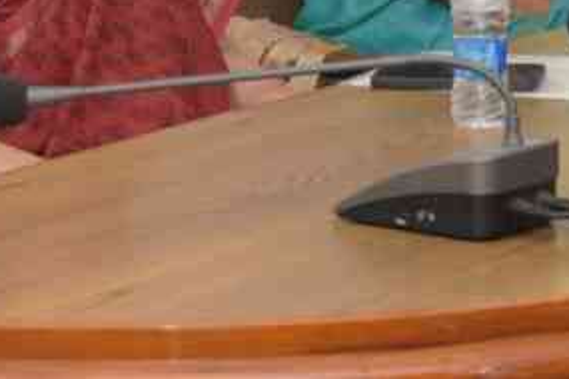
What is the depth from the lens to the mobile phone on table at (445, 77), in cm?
265.2
